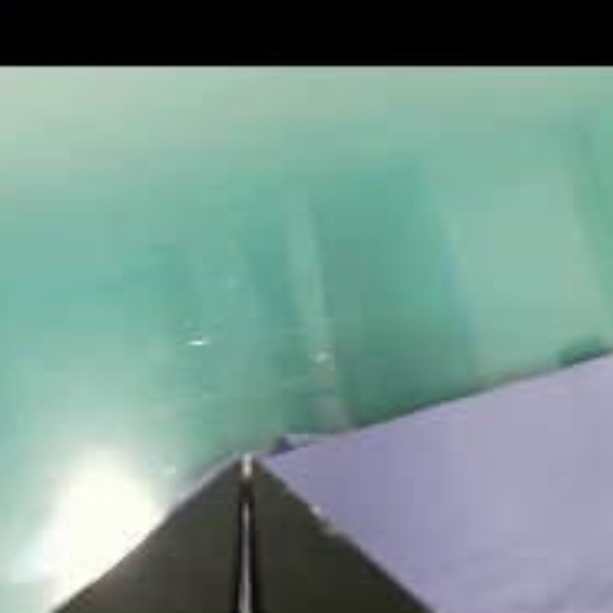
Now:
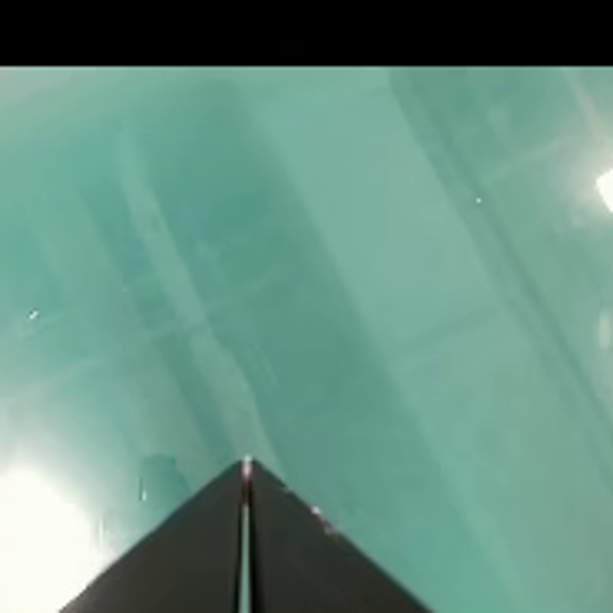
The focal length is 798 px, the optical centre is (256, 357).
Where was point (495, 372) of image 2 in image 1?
out of view
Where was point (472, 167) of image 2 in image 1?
out of view
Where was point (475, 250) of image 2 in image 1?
out of view
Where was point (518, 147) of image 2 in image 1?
out of view
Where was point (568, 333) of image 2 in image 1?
out of view
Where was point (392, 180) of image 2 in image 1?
out of view
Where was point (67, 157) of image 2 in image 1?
[384, 221]
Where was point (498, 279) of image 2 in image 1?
out of view
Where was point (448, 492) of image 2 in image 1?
out of view
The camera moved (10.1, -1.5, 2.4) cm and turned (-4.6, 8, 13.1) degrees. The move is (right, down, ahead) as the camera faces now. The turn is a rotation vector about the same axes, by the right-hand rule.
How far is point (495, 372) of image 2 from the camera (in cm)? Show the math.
Same point in image 1: out of view, so can't triangulate
Depth ≈ 47.8 cm
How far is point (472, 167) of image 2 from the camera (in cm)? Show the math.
Same point in image 1: out of view, so can't triangulate
Depth ≈ 50.2 cm
